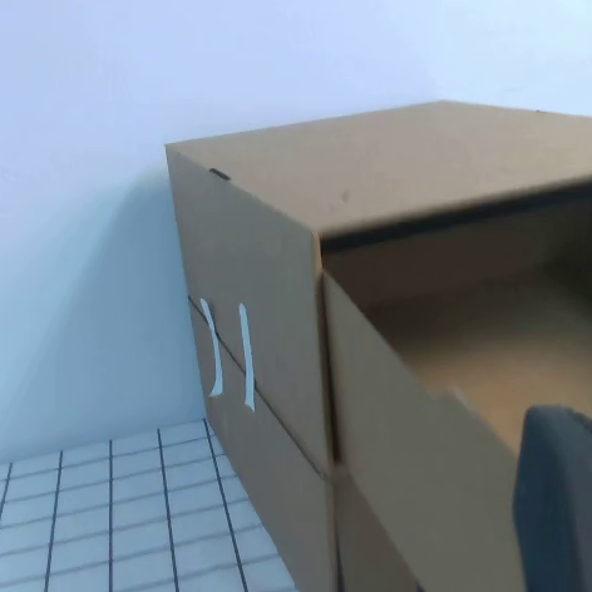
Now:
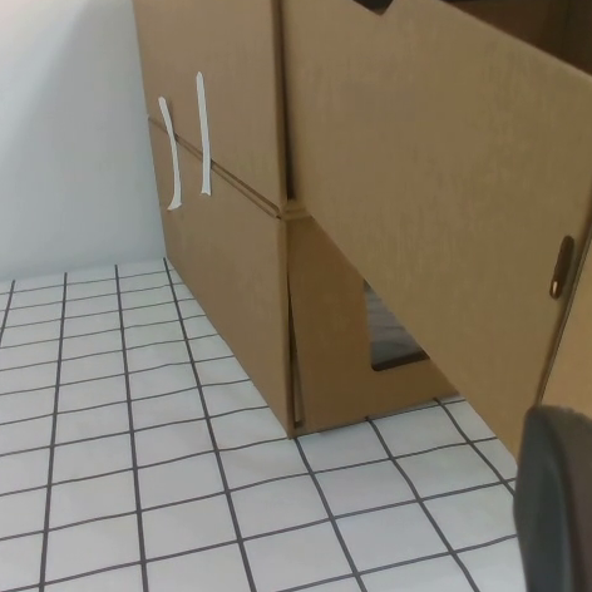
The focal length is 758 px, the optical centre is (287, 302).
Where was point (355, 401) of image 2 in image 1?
out of view
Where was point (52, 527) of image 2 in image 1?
out of view
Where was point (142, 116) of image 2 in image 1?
[183, 295]
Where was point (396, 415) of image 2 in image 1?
out of view
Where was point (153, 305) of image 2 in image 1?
[197, 484]
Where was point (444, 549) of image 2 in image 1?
out of view
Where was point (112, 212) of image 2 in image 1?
[155, 383]
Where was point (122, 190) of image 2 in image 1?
[164, 362]
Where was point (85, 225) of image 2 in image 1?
[130, 396]
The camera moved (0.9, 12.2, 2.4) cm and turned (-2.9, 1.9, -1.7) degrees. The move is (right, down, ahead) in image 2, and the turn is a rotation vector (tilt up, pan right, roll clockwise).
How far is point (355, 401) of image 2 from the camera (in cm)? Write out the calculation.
Match in image 1: out of view, so can't triangulate
Depth by eye ≈ 46.3 cm
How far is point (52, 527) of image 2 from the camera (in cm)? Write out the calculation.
Match in image 1: out of view, so can't triangulate
Depth by eye ≈ 40.1 cm
